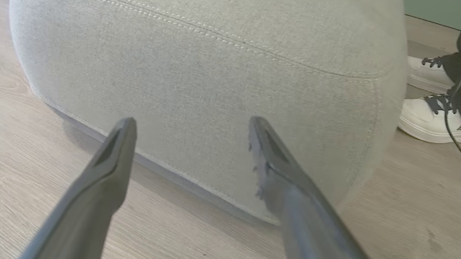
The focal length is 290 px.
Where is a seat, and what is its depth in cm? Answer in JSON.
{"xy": [208, 64], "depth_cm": 29.7}
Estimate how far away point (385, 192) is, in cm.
57.4
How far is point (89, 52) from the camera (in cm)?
36.8
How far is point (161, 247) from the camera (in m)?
0.446
